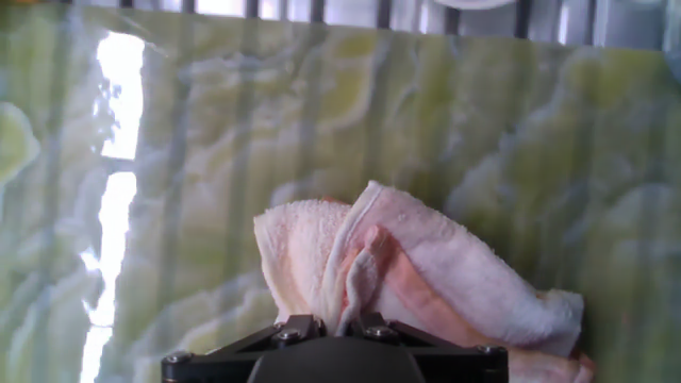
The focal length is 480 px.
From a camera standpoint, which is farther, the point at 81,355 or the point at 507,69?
the point at 81,355

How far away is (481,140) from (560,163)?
4.7 centimetres

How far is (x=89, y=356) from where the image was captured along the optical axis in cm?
31.0

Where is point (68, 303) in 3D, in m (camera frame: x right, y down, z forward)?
(-0.177, 0.075, 0.310)

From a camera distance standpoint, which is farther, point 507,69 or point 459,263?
point 507,69

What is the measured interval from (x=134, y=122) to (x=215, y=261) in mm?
101

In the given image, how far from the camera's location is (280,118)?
0.968ft

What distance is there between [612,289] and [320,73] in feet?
0.702

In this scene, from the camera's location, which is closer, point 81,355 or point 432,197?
point 432,197

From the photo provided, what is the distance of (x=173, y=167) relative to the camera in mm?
302

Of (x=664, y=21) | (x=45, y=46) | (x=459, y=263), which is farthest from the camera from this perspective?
(x=45, y=46)

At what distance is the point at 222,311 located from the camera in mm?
302

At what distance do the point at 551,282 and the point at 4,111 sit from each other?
357 millimetres

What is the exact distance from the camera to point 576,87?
0.918 ft

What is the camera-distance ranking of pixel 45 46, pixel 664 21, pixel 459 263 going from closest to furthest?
pixel 459 263 → pixel 664 21 → pixel 45 46

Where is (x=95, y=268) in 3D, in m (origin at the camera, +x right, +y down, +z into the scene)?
(-0.158, 0.052, 0.308)

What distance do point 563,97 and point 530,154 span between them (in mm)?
38

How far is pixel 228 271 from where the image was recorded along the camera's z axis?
301mm

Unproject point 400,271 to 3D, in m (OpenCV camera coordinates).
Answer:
(0.023, 0.035, 0.196)

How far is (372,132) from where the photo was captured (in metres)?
0.291

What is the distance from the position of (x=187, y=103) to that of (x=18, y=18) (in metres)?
0.124

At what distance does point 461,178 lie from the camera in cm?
28.7

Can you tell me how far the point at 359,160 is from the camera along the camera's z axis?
292mm
